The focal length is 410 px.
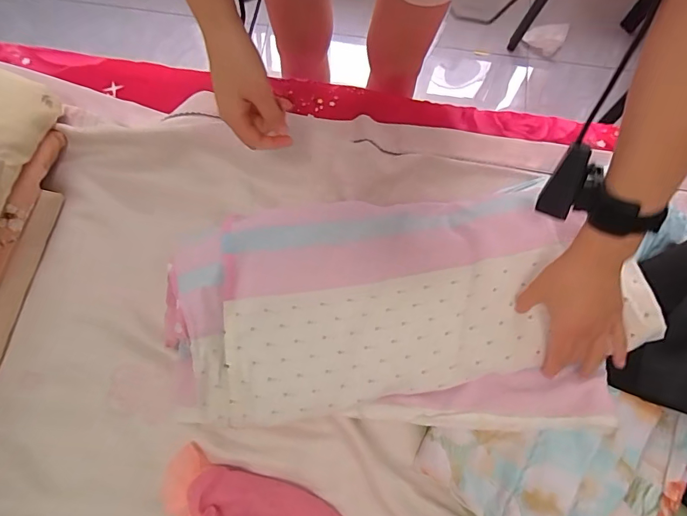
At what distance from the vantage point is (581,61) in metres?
1.389

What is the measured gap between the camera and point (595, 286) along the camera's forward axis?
0.398 m

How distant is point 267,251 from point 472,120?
38.4 cm

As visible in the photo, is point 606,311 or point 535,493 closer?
point 606,311

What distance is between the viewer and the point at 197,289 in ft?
1.605

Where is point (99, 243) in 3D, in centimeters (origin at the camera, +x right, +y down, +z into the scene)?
(-33.6, -2.0, 56.0)

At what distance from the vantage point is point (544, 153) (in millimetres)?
611

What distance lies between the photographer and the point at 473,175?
2.005 feet

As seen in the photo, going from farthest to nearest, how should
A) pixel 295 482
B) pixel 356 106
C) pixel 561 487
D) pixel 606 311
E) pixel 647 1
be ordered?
pixel 647 1 → pixel 356 106 → pixel 295 482 → pixel 561 487 → pixel 606 311

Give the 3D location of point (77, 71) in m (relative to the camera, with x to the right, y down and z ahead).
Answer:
(-0.417, -0.293, 0.639)

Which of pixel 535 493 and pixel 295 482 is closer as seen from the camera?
pixel 535 493

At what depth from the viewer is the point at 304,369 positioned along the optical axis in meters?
0.498

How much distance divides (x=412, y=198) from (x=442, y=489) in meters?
0.381

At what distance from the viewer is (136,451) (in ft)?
1.735

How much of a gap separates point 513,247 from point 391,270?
15.6cm

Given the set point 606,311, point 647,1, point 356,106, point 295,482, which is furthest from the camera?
point 647,1

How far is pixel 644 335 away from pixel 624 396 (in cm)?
8.0

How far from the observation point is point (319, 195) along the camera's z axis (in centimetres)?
56.7

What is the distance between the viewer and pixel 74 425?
520mm

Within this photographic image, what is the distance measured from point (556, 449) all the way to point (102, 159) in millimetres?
681

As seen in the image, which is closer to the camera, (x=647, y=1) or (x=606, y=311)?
(x=606, y=311)

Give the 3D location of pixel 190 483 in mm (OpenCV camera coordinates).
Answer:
(-185, 272, 491)

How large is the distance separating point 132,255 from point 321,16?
48.0 centimetres
